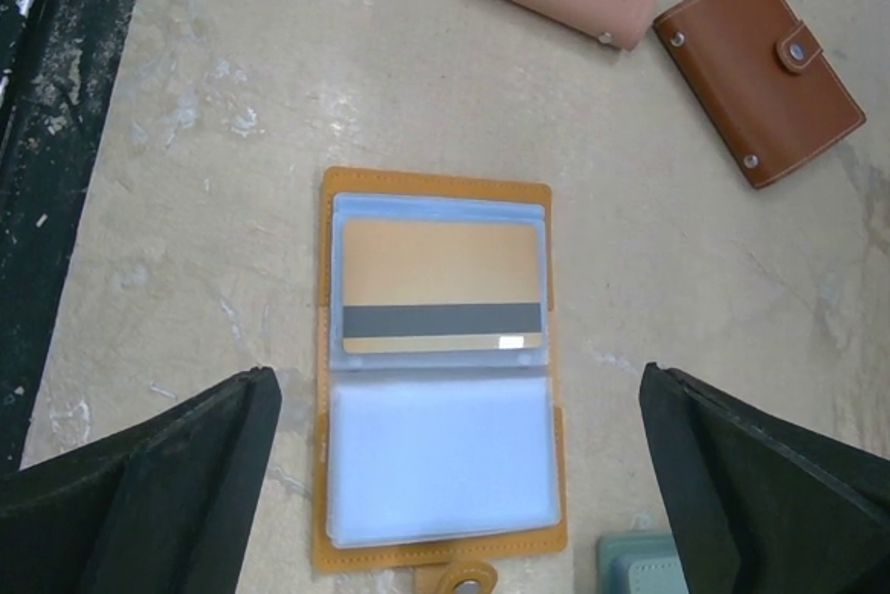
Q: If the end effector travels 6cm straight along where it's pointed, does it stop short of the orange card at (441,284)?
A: yes
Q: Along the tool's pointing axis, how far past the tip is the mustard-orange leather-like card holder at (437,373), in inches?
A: 3.2in
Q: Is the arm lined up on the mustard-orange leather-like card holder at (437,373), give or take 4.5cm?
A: no
